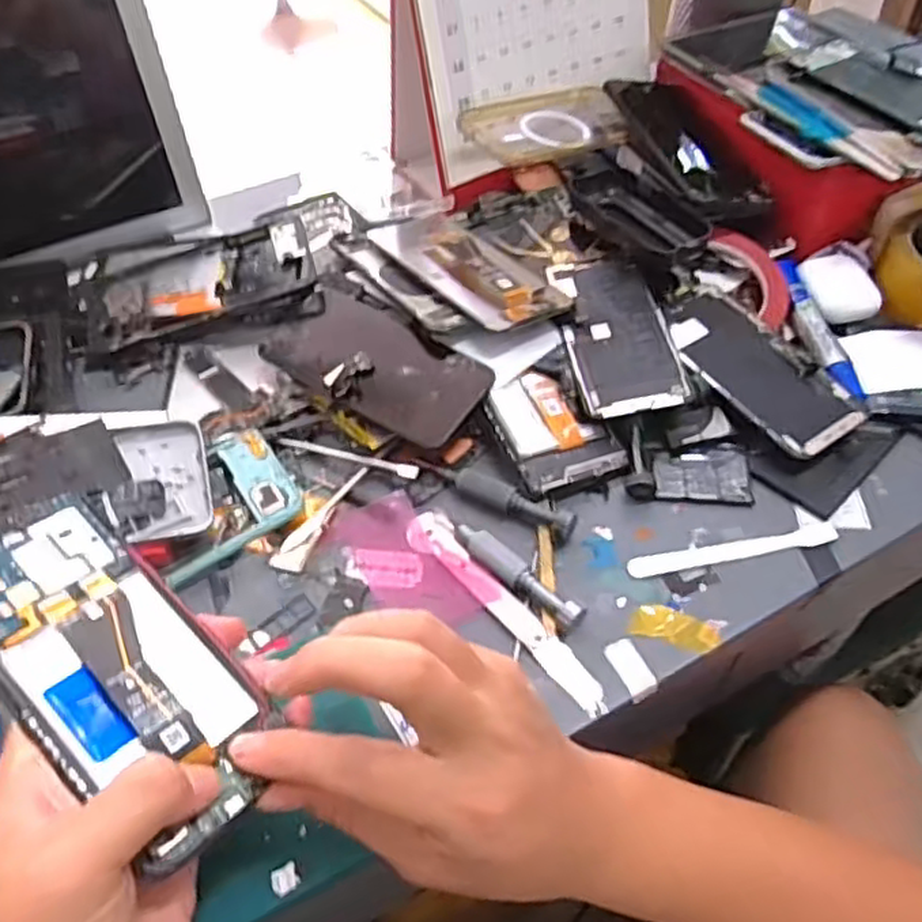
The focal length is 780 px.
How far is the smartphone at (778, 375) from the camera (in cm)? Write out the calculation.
Edges: (674, 305), (837, 442)
True span parallel to the image plane ≈ 13.4 cm
Span in pixels = √((837 − 674)² + (442 − 305)²) = 213 px
Depth = focal length × true span / span in pixels = 780 × 13.4 / 213 = 49.1 cm
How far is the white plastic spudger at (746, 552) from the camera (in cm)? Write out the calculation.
Edges: (627, 571), (836, 530)
True span parallel to the image plane ≈ 11.9 cm
Span in pixels = √((836 − 627)² + (571 − 530)²) = 213 px
Depth = focal length × true span / span in pixels = 780 × 11.9 / 213 = 43.6 cm
